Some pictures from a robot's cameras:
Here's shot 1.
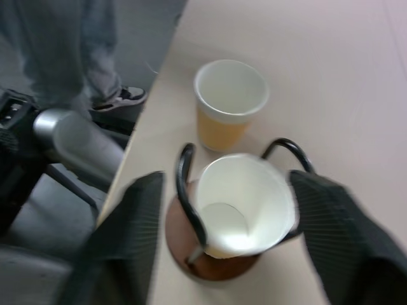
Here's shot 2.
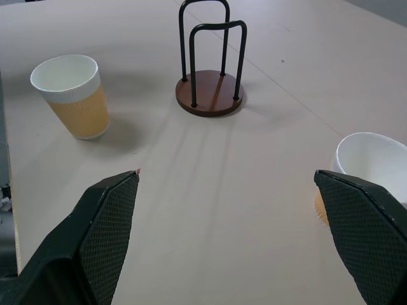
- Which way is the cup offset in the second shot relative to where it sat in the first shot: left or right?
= left
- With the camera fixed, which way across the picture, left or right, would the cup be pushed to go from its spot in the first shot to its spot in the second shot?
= left
